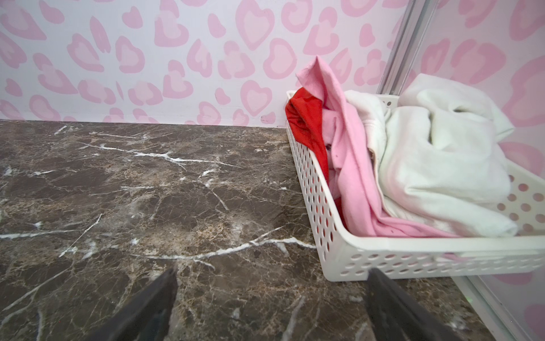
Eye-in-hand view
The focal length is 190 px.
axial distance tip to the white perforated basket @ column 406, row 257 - 4.3 centimeters
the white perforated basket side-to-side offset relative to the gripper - right by 10.4 centimeters
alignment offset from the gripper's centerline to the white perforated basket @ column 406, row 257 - right by 10.4 centimeters; down by 3.4 centimeters
